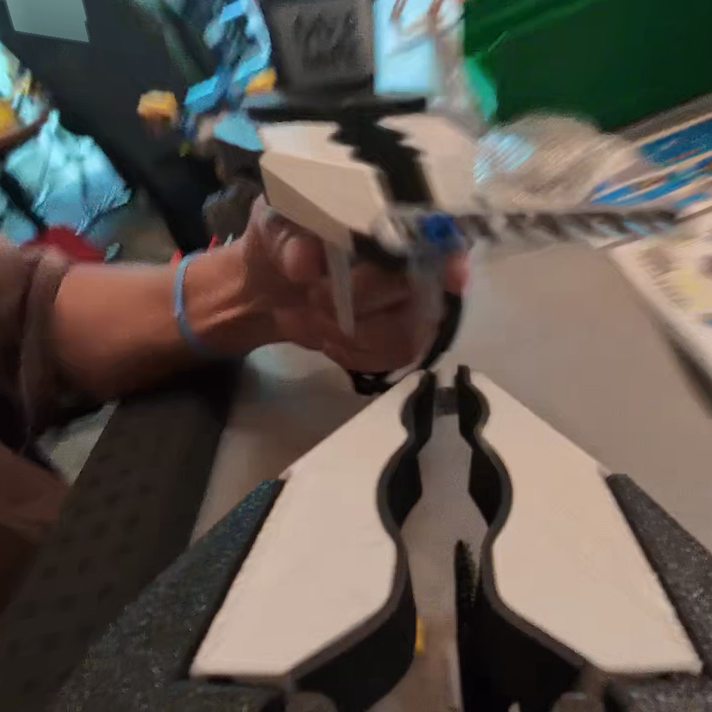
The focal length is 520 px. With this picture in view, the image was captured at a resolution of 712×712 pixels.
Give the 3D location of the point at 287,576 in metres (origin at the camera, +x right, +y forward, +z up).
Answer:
(-0.010, 0.075, -0.033)

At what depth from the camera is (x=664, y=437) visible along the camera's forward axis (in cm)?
21.9

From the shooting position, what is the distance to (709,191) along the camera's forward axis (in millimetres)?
339

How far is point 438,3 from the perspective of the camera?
3.330 ft

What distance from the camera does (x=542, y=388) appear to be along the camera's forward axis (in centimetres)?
27.7

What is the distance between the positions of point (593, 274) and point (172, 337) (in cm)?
28.4

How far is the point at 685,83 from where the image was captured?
1.433 ft

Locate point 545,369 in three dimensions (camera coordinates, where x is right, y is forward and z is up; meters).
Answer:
(0.110, 0.287, -0.008)

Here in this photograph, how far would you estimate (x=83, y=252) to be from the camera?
3185 millimetres

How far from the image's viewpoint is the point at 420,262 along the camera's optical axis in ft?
0.377

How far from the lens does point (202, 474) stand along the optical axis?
0.346 m

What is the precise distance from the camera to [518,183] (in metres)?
0.387

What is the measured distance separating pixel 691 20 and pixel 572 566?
19.80 inches

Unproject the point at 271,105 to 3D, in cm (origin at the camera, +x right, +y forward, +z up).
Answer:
(-2.7, 20.7, 8.6)
